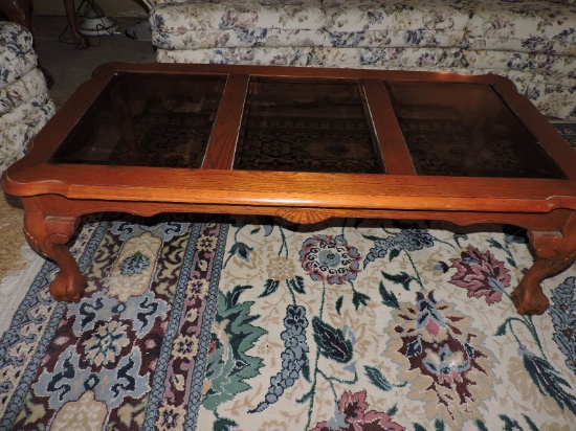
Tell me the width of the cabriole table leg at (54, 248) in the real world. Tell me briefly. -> The cabriole table leg at (54, 248) has a width of 0.4 feet.
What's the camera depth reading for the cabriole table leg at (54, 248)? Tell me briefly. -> Measured from the camera, the cabriole table leg at (54, 248) is 4.2 feet away.
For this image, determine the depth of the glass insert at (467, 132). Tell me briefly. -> From the viewpoint of this photo, the glass insert at (467, 132) is 4.7 feet away.
